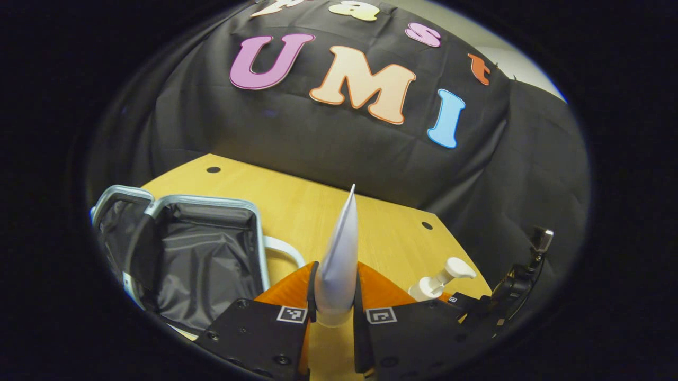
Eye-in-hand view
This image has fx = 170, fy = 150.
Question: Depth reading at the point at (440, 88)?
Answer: 45.6 centimetres.

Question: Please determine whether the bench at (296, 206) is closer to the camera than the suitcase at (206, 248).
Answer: No.

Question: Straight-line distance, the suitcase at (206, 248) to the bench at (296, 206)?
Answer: 28.4 centimetres.

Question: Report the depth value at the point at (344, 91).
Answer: 46.2 centimetres.

